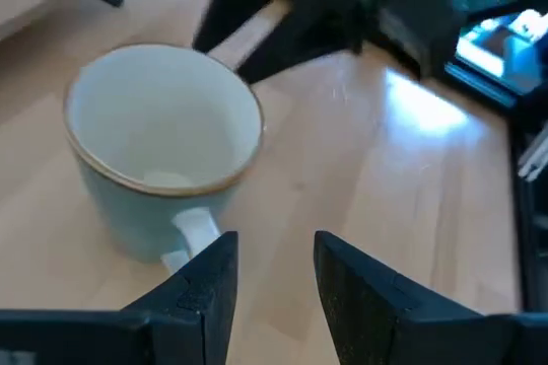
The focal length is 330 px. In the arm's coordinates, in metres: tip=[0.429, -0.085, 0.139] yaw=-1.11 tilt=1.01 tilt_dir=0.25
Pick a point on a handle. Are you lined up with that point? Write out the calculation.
Handle: pixel (193, 221)
Going straight down, the gripper lands at: (192, 333)
Error right in the image ≈ -0.022 m
Error up in the image ≈ 0.028 m
Image right, in the arm's axes = (cos(yaw), sin(yaw)) = (cos(-1.11), sin(-1.11)) = (0.445, -0.896)
Image up, in the arm's axes = (-sin(yaw), cos(yaw)) = (0.896, 0.445)
Move = error right · image right + error up · image up = -0.022 · (0.445, -0.896) + 0.028 · (0.896, 0.445) = (0.015, 0.032) m
Goal = tip + move = (0.429, -0.085) + (0.015, 0.032) = (0.444, -0.053) m
Length of the move = √(0.015² + 0.032²) = 0.035 m
Lined up (within 0.02 m)? 0.035 ≥ 0.02, so no
